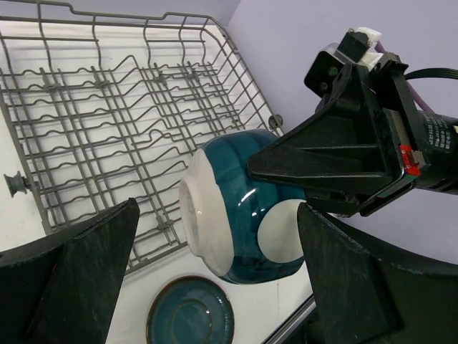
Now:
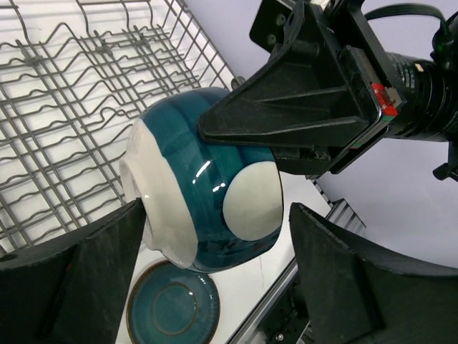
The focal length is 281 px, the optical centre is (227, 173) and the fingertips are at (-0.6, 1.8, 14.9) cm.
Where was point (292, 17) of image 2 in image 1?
[340, 75]
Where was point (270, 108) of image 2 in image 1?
[308, 155]
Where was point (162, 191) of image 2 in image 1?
[212, 210]
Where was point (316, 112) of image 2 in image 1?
[348, 162]
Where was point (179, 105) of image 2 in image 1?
[234, 144]
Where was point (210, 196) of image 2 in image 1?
[249, 220]
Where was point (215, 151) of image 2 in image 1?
[258, 186]
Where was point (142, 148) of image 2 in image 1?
[200, 174]
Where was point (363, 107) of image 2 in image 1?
[389, 164]
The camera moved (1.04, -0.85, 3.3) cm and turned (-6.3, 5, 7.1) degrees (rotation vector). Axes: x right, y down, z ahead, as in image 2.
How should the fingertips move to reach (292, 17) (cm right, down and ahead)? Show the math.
In image 1: (340, 75)
Lens distortion: small
Without the rotation = (340, 75) rotated by (6.3, -5, -7.1) degrees = (302, 30)
Shift in y = 30 - 17 = 13 px
Pixels from centre = 30 - 173 = -143 px
Depth = (focal length * move down - pixels from centre * move ahead) / shift = (281 * (-0.85) - (-143) * 3.3) / 13 = (-238.85 - (-471.9)) / 13 = 233.05 / 13 = 17.9 cm
Right of the camera: about 4.1 cm
Down from the camera: about -10.1 cm
Offset = (right, down, depth) - fingertips = (4.1, -10.1, 17.9) - (-0.6, 1.8, 14.9) = (4.7, -11.9, 3.0) cm
If I closed now, would that point be between the fingertips? no
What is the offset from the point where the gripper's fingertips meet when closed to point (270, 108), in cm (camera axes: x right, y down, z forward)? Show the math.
In image 1: (308, 155)
Lens distortion: small
Without the rotation = (308, 155) rotated by (6.3, -5, -7.1) degrees = (278, 116)
Shift in x = 278 - 270 = 8 px, too small to triangulate
Depth: about 14.2 cm
Right of the camera = (x - centre x) * depth / focal length = (270 - 227) * 14.2 / 281 = 2.2 cm
Down from the camera = (y - centre y) * depth / focal length = (108 - 173) * 14.2 / 281 = -3.3 cm
Offset = (right, down, depth) - fingertips = (2.2, -3.3, 14.2) - (-0.6, 1.8, 14.9) = (2.8, -5.1, -0.7) cm
If I closed now, would that point be between the fingertips? no
